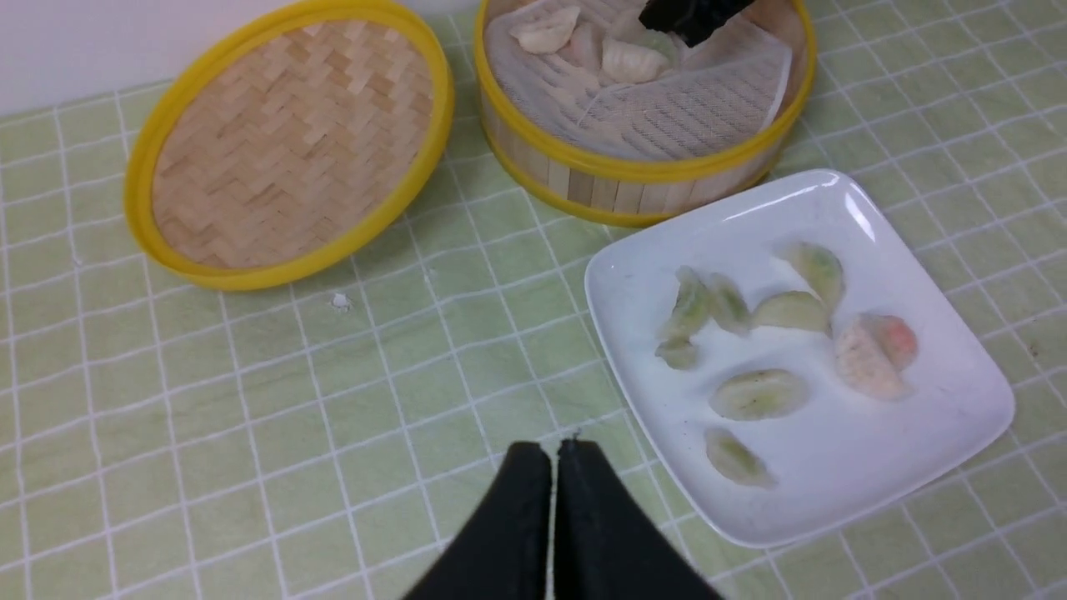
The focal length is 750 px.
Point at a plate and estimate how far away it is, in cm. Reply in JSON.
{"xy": [857, 448], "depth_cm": 49.7}
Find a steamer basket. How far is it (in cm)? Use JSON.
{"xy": [287, 155], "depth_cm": 58.5}
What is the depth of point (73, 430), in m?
0.501
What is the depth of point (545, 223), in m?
0.577
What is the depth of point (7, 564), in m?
0.463
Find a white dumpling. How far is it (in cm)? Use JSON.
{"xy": [761, 394], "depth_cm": 49.5}
